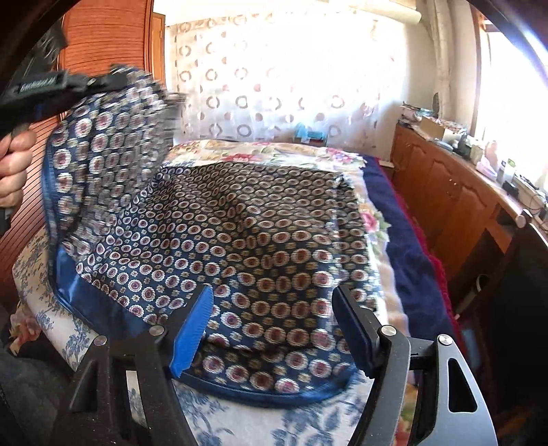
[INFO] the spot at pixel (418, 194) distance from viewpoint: 1.30m
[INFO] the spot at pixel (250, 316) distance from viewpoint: 0.17m
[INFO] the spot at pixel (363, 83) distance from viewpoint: 1.44m
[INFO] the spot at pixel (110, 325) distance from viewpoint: 0.15m
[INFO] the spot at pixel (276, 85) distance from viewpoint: 1.64m
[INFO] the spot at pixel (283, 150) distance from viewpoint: 1.31m
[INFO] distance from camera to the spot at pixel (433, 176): 1.10m
